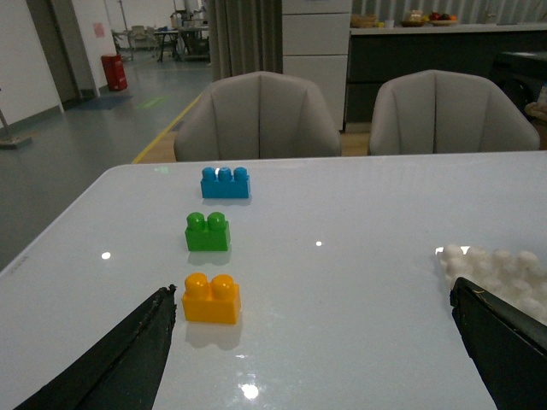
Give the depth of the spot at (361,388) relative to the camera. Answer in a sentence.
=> The spot at (361,388) has a depth from the camera of 346mm.
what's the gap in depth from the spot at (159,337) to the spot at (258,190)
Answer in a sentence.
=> The additional distance from the camera to the spot at (258,190), beyond the spot at (159,337), is 653mm.
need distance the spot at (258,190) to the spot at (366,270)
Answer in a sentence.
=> Measured in 3D, the distance from the spot at (258,190) to the spot at (366,270) is 321mm.
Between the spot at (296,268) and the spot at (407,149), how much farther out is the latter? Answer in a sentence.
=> The distance from the camera to the spot at (407,149) exceeds that to the spot at (296,268) by 552mm.
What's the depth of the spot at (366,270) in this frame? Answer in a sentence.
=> From the viewpoint of this photo, the spot at (366,270) is 503mm away.
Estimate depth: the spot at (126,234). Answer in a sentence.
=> The estimated depth of the spot at (126,234) from the camera is 610mm.
